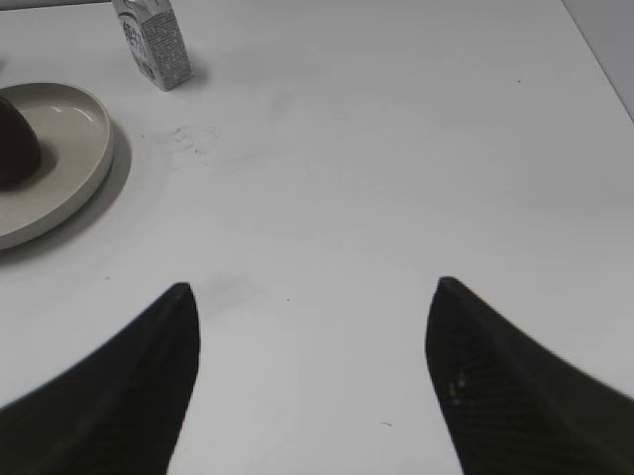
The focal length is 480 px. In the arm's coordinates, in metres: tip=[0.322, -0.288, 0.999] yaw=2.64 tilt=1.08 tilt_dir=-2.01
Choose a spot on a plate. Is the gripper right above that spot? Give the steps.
Plate: pixel (80, 159)
Where the gripper would land: below the picture
Error right in the picture ≈ -0.257 m
Error up in the picture ≈ 0.297 m
Picture right, in the arm's axes = (cos(yaw), sin(yaw)) = (cos(2.64), sin(2.64)) = (-0.877, 0.481)
Picture up, in the arm's axes = (-sin(yaw), cos(yaw)) = (-0.481, -0.877)
Move = error right * picture right + error up * picture up = -0.257 * (-0.877, 0.481) + 0.297 * (-0.481, -0.877) = (0.083, -0.384) m
Goal = tip + move = (0.322, -0.288) + (0.083, -0.384) = (0.405, -0.672) m
Distance to move = sqrt(0.083^2 + (-0.384)^2) = 0.393 m
Lined up (within 0.02 m)? 0.393 >= 0.02, so no
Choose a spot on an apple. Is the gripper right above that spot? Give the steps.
Apple: pixel (15, 148)
Where the gripper would land: below the picture
Error right in the picture ≈ -0.293 m
Error up in the picture ≈ 0.277 m
Picture right, in the arm's axes = (cos(yaw), sin(yaw)) = (cos(2.64), sin(2.64)) = (-0.877, 0.481)
Picture up, in the arm's axes = (-sin(yaw), cos(yaw)) = (-0.481, -0.877)
Move = error right * picture right + error up * picture up = -0.293 * (-0.877, 0.481) + 0.277 * (-0.481, -0.877) = (0.124, -0.384) m
Goal = tip + move = (0.322, -0.288) + (0.124, -0.384) = (0.446, -0.672) m
Distance to move = sqrt(0.124^2 + (-0.384)^2) = 0.404 m
Lined up (within 0.02 m)? 0.404 >= 0.02, so no
